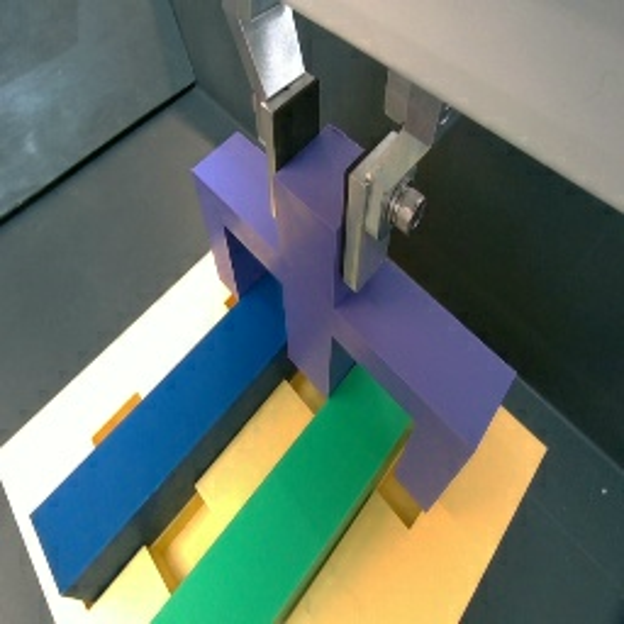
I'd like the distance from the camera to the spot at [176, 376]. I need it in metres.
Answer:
about 0.211 m
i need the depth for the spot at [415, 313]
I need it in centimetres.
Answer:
about 15.8 cm
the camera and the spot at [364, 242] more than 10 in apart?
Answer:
no
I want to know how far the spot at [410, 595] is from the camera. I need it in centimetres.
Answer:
about 18.5 cm
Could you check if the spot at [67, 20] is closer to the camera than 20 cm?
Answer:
no
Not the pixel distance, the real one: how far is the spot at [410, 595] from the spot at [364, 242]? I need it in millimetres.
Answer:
about 138 mm
